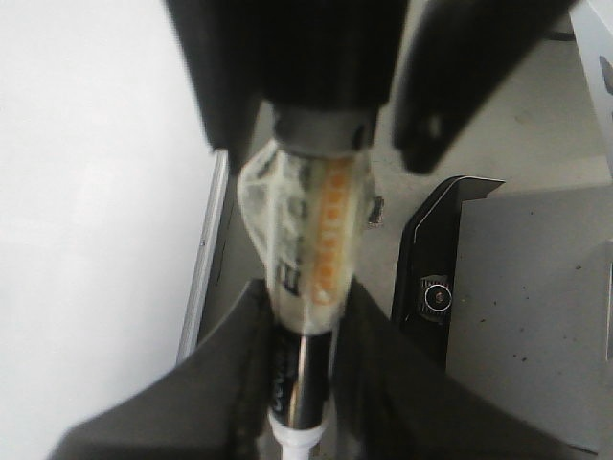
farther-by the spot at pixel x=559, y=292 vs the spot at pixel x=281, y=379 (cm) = 47.2
